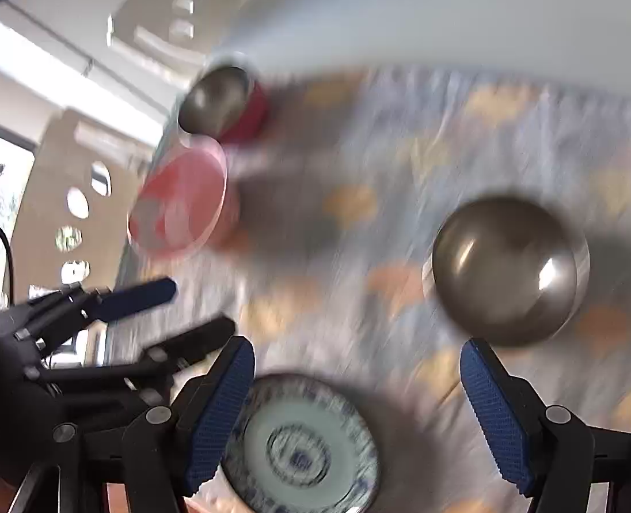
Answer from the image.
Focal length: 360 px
viewer distance to point <456, 185>:
278 mm
3D dist point <479, 46> to point <588, 29>:
139 mm
farther from viewpoint point <588, 29> vs point <153, 474>:
Point <588, 29>
